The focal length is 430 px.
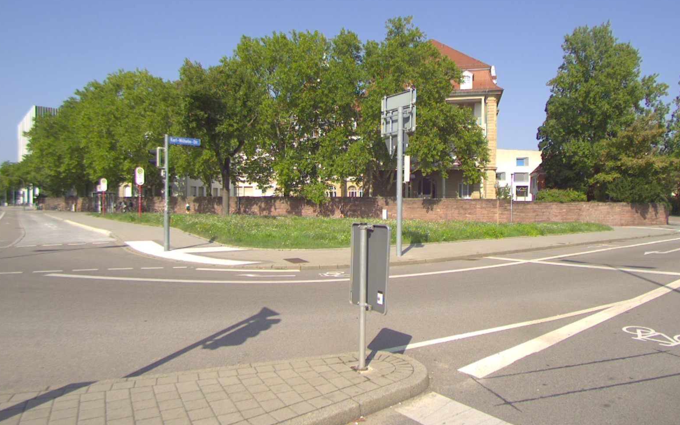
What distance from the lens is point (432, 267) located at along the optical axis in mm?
11815

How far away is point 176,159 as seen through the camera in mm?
46294

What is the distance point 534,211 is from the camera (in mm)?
40277

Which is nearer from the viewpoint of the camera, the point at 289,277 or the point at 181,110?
the point at 289,277

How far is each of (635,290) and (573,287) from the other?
1.08 m

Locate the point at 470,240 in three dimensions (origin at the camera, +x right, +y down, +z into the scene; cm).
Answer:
(585, 118, 1930)

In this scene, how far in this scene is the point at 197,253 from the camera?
13.1 m

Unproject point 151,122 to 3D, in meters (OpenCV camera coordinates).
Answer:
(-20.80, -9.60, 48.38)

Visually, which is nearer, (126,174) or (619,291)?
(619,291)

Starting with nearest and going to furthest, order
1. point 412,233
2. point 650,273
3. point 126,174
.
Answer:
1. point 650,273
2. point 412,233
3. point 126,174

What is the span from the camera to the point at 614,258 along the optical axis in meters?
13.7

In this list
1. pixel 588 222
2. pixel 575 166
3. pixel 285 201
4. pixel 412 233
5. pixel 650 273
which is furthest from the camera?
pixel 575 166

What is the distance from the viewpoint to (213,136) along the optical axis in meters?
27.5

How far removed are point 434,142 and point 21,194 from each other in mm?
78348

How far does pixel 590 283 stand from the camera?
29.9 feet

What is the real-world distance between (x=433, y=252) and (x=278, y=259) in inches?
206

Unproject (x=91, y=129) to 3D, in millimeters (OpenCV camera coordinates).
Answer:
(-31369, -10098, 55594)

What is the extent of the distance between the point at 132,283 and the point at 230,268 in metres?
2.79

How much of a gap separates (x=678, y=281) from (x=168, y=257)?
12.6 m

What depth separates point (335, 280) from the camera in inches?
375

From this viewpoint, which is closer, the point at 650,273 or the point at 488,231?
the point at 650,273

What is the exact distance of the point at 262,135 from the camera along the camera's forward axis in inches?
1649

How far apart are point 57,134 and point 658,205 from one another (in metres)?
71.8
